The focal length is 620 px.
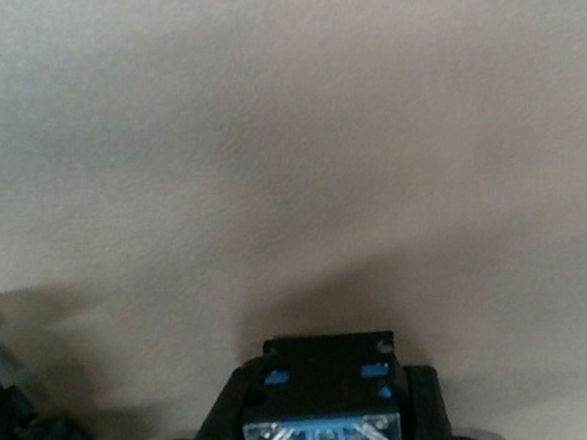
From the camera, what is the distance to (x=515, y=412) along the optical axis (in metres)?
0.16

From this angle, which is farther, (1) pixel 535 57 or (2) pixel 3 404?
(2) pixel 3 404

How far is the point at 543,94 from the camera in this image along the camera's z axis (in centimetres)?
12.2

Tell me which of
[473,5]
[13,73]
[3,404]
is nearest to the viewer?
[473,5]

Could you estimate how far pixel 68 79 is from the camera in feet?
0.45

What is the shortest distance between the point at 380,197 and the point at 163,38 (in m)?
0.06

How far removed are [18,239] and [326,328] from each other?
0.08 m

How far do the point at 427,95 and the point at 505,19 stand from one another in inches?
0.86

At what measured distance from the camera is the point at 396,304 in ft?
0.49

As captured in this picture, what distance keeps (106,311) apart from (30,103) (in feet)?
0.17

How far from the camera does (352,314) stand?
15.1 centimetres

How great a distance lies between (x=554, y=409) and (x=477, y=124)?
8.0 cm

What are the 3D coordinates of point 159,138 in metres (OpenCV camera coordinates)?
(-0.029, -0.018, 0.138)

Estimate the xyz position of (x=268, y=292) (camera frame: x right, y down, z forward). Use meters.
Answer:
(-0.006, 0.017, 0.152)

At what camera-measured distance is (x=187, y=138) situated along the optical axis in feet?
0.45

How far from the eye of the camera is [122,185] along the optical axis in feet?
0.47

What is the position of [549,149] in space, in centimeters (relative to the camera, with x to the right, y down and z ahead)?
(5.5, -1.5, 12.6)

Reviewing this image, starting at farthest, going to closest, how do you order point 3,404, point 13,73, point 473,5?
point 3,404 > point 13,73 > point 473,5

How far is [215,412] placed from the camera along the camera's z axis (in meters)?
0.14

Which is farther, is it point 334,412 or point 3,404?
point 3,404

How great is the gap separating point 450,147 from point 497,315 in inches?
1.76

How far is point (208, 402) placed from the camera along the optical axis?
168 mm
